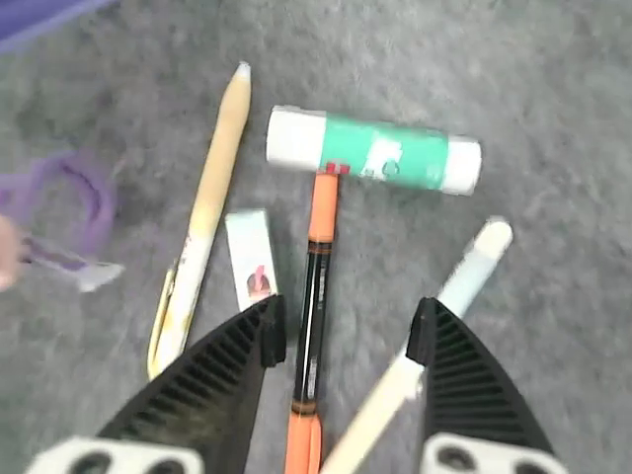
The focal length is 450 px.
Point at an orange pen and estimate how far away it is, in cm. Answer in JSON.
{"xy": [313, 297], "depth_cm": 18.6}
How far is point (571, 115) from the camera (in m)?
0.184
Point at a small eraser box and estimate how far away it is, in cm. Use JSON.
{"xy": [252, 268], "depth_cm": 17.7}
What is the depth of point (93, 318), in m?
0.200
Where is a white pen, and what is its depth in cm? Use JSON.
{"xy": [463, 276], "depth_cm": 18.5}
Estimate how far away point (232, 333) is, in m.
0.113
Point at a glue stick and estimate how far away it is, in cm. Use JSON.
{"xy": [374, 157], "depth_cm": 17.2}
